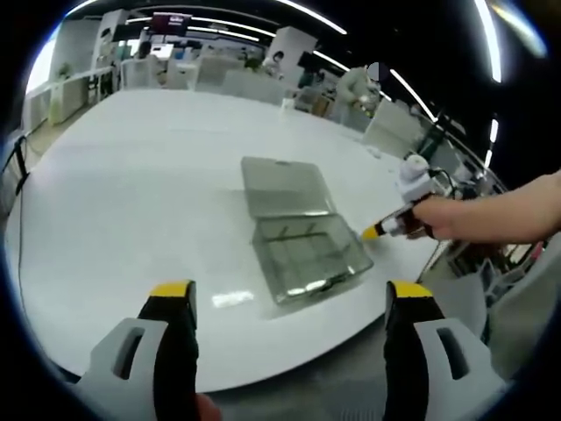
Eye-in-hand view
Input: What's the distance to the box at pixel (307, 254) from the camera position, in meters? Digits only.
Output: 0.296
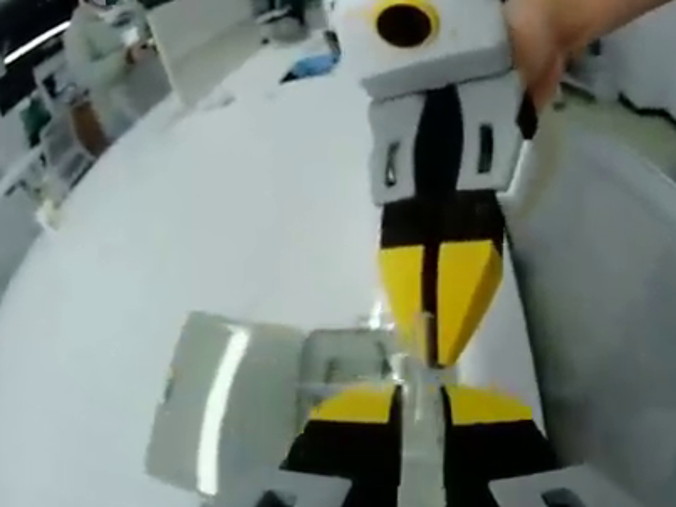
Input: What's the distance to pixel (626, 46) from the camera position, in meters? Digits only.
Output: 1.542
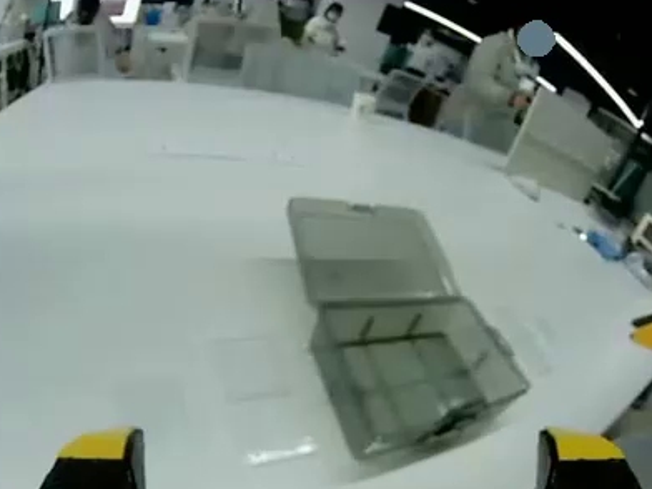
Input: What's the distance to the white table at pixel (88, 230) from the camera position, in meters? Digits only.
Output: 0.328
